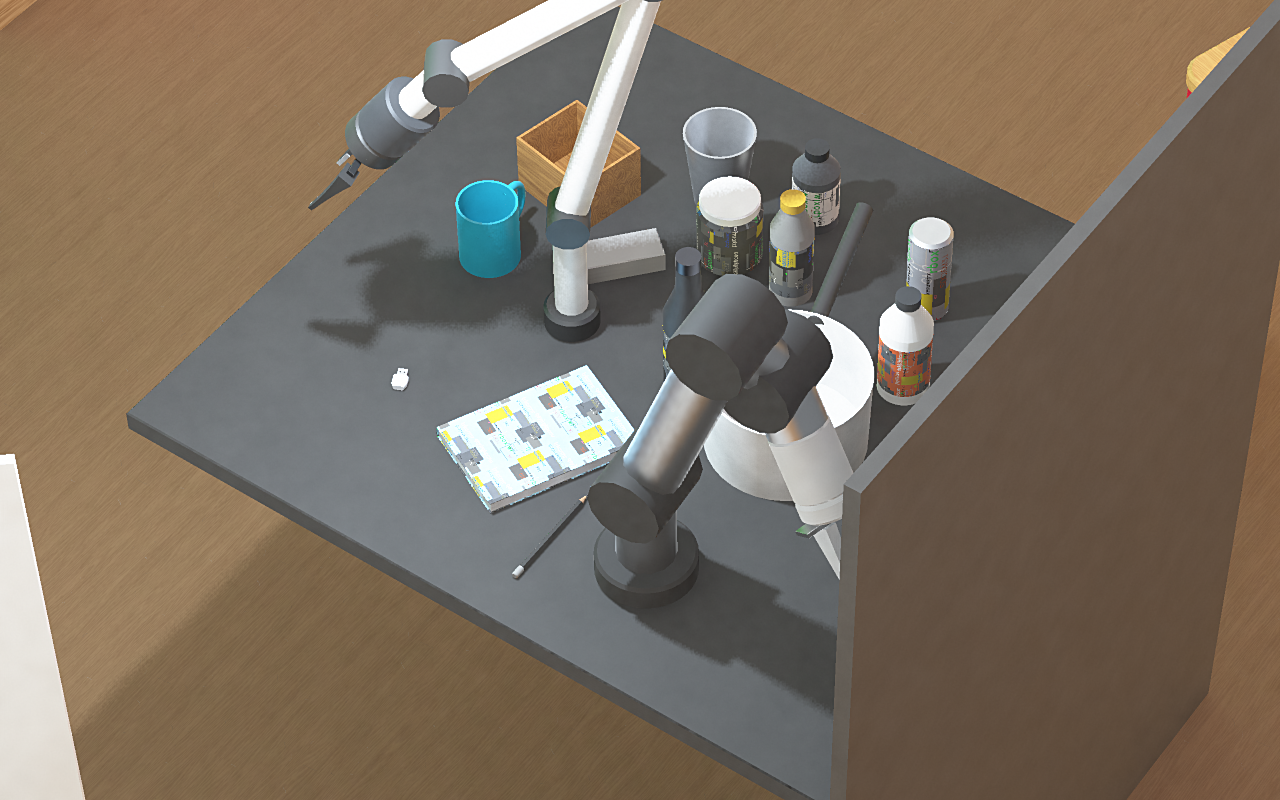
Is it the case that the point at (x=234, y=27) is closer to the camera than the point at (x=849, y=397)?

No.

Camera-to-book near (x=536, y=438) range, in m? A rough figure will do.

The book near (x=536, y=438) lies at roughly 4.4 metres from the camera.

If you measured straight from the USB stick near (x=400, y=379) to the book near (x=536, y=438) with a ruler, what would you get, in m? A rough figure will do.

Straight-line distance, the USB stick near (x=400, y=379) to the book near (x=536, y=438): 0.2 metres.

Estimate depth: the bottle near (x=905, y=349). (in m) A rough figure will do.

The bottle near (x=905, y=349) is at a depth of 4.4 metres.

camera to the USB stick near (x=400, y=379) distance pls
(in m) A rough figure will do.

From the viewpoint of this photo, the USB stick near (x=400, y=379) is 4.5 metres away.

